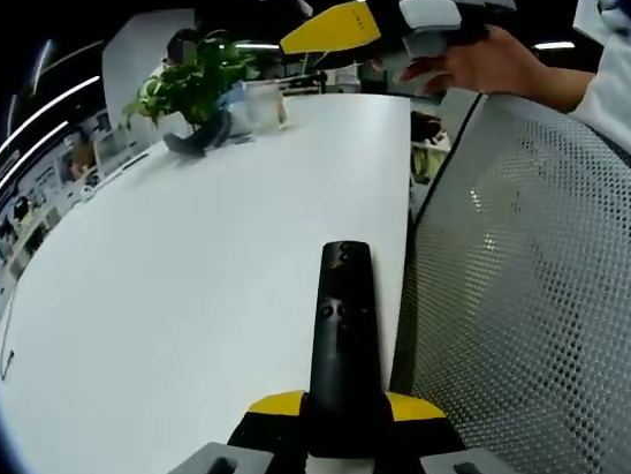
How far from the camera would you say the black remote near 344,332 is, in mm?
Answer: 117 mm
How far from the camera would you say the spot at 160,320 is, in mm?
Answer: 170 mm
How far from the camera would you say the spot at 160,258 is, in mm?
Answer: 234 mm
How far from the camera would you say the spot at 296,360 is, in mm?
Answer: 137 mm
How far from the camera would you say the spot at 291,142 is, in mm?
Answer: 477 mm
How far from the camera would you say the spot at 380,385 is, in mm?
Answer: 99 mm
